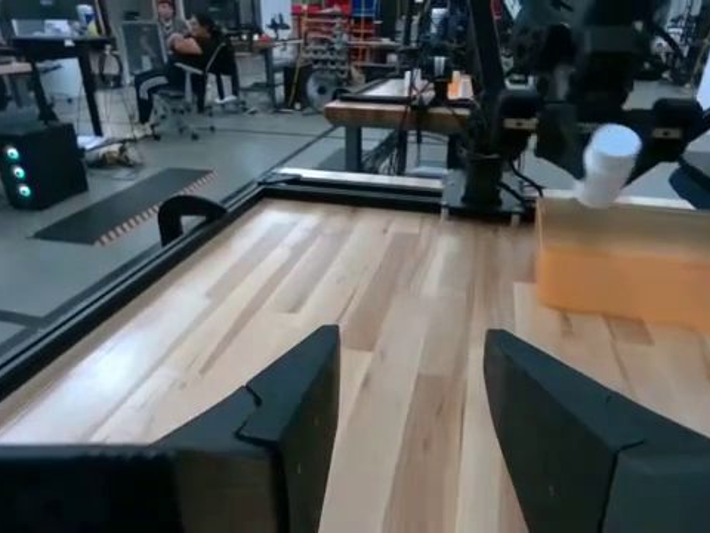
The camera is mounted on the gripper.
Along the camera's viewing axis, the bottle @ <613, 150> is 16.4 inches out.
Along its longest axis, the bottle @ <613, 150> measures 3.0 inches.
The real width of the bottle @ <613, 150> is roughly 1.7 inches.
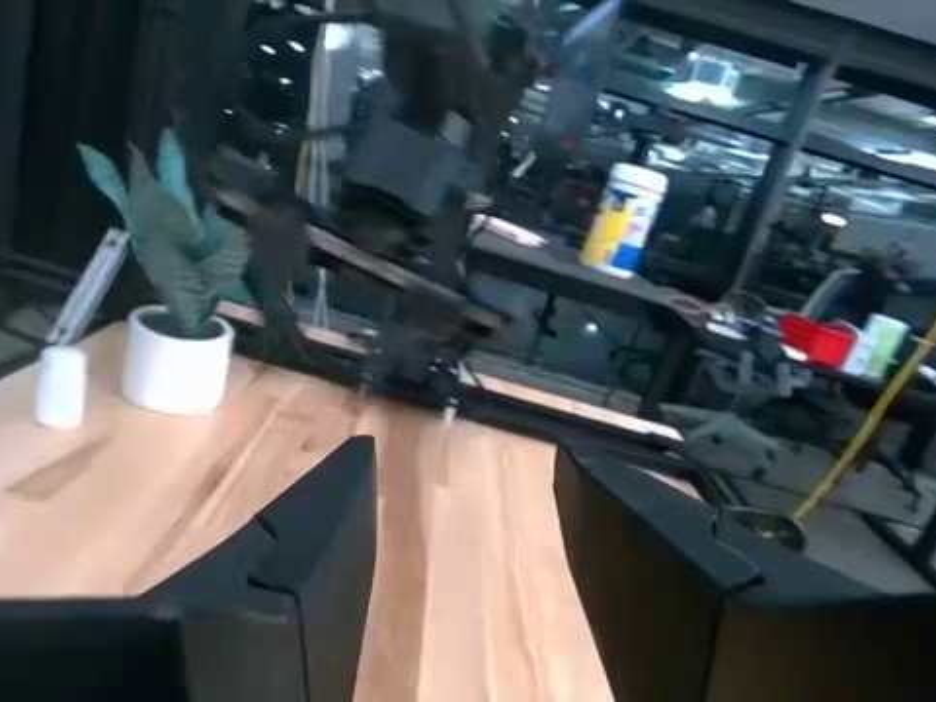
Along the camera's viewing axis, the small white bottle @ <63, 359> is 19.7 inches out.
Along its longest axis, the small white bottle @ <63, 359> measures 2.7 inches.
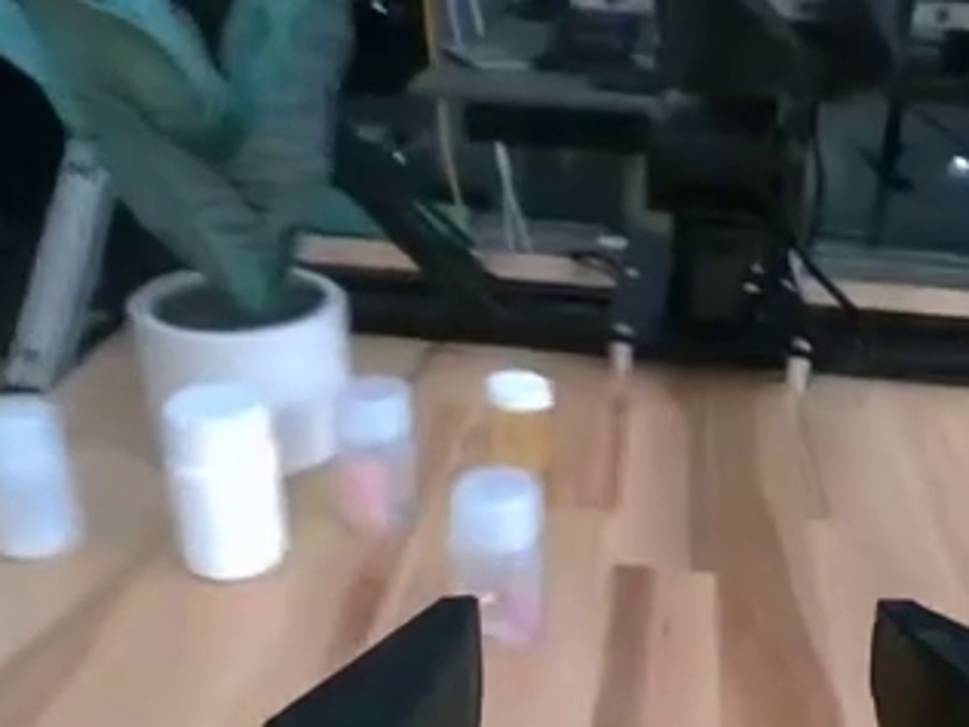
Along the camera's viewing axis, the bottle @ <222, 452> is 14.6 inches out.
